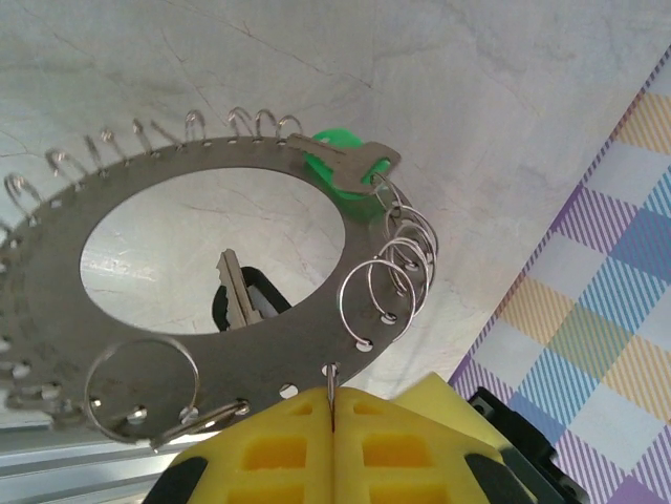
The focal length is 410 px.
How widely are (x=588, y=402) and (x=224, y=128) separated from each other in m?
0.66

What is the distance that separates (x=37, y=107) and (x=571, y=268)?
73.0 centimetres

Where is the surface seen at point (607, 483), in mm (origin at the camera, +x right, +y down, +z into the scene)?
(397, 328, 583)

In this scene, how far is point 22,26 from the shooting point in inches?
6.25

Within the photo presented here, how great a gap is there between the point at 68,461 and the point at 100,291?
13.1 centimetres

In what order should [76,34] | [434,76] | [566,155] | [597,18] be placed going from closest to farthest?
[76,34], [434,76], [597,18], [566,155]

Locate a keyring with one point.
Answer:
[304, 352]

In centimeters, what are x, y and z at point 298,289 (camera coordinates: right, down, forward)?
(-2.5, 2.9, 33.3)

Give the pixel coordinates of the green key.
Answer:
[346, 168]

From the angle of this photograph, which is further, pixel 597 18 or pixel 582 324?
pixel 582 324

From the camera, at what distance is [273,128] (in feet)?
0.82

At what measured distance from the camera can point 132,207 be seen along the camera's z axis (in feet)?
0.72

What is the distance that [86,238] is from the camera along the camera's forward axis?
0.19 m

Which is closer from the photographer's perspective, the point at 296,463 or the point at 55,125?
the point at 296,463

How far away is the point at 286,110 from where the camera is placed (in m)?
0.25

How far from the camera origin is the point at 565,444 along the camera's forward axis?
0.62 meters

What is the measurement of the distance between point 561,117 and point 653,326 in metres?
0.35

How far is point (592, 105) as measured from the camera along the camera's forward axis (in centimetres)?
52.7

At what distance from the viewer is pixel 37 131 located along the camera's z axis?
0.18m
